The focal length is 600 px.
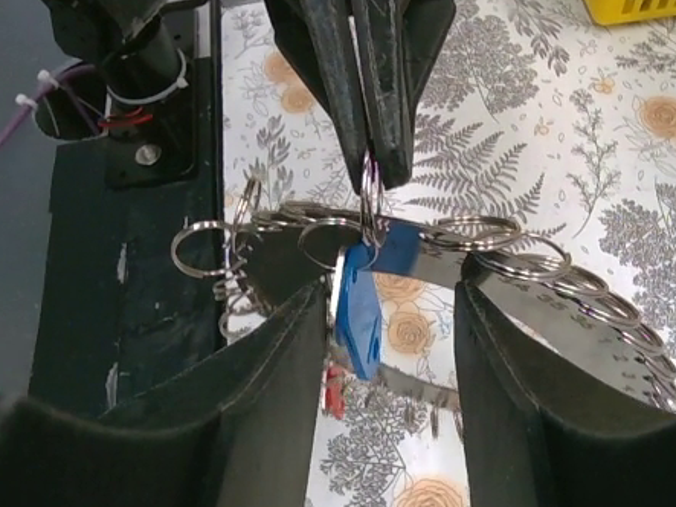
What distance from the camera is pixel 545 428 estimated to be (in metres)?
0.063

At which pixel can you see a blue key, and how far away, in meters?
(357,312), 0.162 meters

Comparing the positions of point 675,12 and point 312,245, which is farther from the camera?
point 675,12

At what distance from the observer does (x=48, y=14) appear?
0.577 m

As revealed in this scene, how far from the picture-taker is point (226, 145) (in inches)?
18.43

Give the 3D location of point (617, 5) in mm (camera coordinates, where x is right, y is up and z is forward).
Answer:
(219, 195, 440)

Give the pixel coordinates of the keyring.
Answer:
(588, 304)

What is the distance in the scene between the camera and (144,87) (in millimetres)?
470

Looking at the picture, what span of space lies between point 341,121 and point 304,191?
0.314 metres

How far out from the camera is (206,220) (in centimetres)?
44.2

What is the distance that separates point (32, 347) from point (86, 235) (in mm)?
84

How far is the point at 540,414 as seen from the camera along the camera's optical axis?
0.226 ft

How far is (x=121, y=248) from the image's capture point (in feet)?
1.442

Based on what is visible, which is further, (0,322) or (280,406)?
(0,322)

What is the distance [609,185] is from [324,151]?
0.683 ft

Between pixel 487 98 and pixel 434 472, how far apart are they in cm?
27.7

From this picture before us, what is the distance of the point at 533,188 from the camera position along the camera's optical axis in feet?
1.348

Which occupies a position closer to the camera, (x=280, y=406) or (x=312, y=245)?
(x=280, y=406)

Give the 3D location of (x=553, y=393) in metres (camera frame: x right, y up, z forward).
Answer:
(0.029, -0.019, 0.080)
